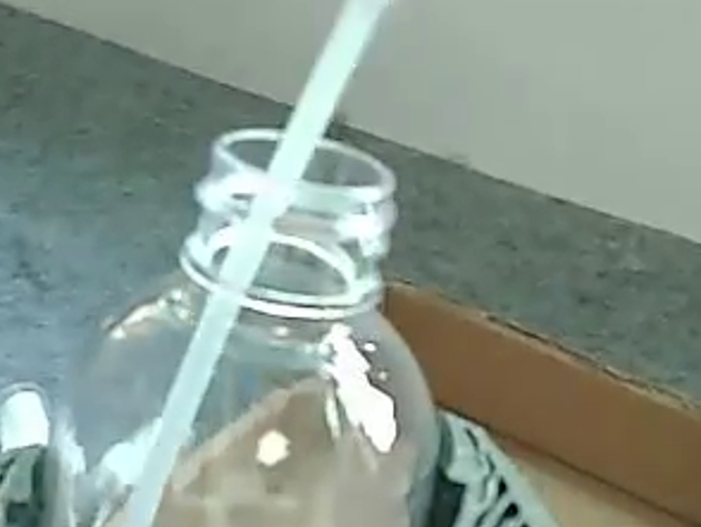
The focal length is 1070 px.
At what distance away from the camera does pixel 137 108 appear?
0.522 metres

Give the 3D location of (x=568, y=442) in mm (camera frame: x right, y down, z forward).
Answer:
(69, 57, 350)

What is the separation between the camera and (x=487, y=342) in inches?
13.81

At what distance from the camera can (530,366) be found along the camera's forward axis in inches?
13.65

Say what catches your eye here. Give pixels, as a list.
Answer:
- tube [339, 39]

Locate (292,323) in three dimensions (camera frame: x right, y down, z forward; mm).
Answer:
(-6, 6, 108)

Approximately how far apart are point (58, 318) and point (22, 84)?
0.189 m

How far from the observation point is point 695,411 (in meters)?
0.327

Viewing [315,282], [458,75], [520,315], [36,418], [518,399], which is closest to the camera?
[315,282]

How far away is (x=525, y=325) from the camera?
418 mm

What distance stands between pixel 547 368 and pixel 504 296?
9.0cm

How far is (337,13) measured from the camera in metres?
0.512

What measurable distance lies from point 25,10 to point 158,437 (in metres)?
0.544

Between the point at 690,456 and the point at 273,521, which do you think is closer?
the point at 273,521

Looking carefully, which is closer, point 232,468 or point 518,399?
point 232,468

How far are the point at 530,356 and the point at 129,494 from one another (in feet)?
0.814

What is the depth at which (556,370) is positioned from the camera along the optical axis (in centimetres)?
34.2

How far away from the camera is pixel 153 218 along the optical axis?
44.6cm
